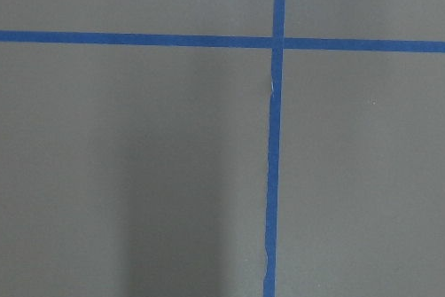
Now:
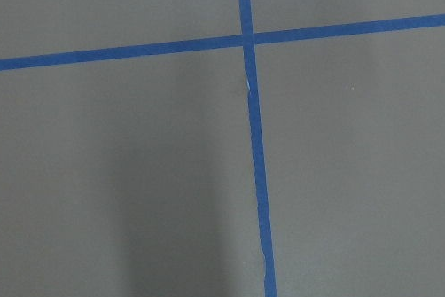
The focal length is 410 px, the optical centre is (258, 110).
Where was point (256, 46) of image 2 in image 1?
[285, 50]
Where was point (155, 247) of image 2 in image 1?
[161, 234]
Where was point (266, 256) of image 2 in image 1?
[268, 256]
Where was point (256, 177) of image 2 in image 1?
[269, 178]
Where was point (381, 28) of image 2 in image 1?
[408, 48]
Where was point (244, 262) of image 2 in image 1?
[246, 260]
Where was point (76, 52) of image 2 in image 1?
[108, 34]
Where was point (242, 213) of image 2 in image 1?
[250, 211]
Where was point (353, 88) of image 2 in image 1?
[374, 103]
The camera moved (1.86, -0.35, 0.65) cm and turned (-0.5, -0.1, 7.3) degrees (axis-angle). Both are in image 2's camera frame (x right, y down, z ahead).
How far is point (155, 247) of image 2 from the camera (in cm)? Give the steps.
Match in image 1: (161, 234)
Lens distortion: small
Corrected for the turn = (161, 234) rotated by (0.5, 0.1, -7.3) degrees = (178, 241)
Parallax in x = 178 - 155 = 23 px
Pixels from centre = 178 - 258 = -80 px
Depth = (focal length × move right - pixels from centre × move ahead) / parallax = (410 × 1.86 - (-80) × 0.65) / 23 = (762.6 - (-52)) / 23 = 814.6 / 23 = 35.4 cm
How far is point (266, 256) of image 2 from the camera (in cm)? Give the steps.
Match in image 1: (268, 256)
Lens distortion: small
Corrected for the turn = (268, 256) rotated by (0.5, 0.1, -7.3) degrees = (287, 250)
Parallax in x = 287 - 266 = 21 px
Pixels from centre = 287 - 258 = 29 px
Depth = (focal length × move right - pixels from centre × move ahead) / parallax = (410 × 1.86 - 29 × 0.65) / 21 = (762.6 - 18.85) / 21 = 743.75 / 21 = 35.4 cm
